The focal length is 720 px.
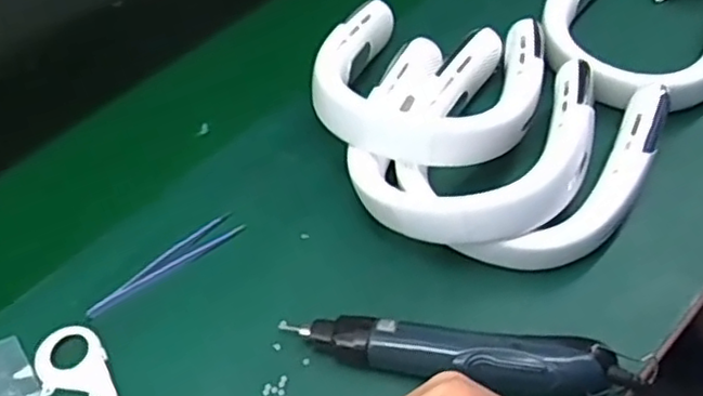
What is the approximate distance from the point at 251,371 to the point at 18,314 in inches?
7.59

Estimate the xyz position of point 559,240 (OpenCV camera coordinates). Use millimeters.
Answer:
(156, 32, 526)

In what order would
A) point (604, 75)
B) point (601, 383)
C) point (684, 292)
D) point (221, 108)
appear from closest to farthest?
point (601, 383) → point (684, 292) → point (604, 75) → point (221, 108)

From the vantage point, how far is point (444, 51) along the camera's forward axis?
2.159ft

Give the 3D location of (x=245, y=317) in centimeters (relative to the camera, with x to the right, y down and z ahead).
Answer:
(-8.0, 9.1, 55.5)

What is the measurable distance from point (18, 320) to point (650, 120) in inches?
20.25

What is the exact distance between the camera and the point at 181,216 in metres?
0.62

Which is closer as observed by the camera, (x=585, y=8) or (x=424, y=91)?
(x=424, y=91)

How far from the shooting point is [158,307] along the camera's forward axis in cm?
56.6

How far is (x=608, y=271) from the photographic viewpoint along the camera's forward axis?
54.5 centimetres

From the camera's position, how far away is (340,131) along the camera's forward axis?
0.58m

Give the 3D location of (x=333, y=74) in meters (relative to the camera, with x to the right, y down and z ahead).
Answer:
(-0.015, -0.102, 0.587)

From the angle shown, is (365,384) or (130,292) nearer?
(365,384)

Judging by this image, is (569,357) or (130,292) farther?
(130,292)

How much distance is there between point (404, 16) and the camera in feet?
2.31

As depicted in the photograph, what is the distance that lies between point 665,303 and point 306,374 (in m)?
0.28

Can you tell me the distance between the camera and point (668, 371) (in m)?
1.35

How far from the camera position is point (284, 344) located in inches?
21.15

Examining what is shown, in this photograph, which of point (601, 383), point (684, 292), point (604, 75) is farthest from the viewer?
point (604, 75)

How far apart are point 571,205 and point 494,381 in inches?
5.78

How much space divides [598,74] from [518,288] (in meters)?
0.20

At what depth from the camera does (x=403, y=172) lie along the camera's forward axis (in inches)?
22.63

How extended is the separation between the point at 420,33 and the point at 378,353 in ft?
1.06
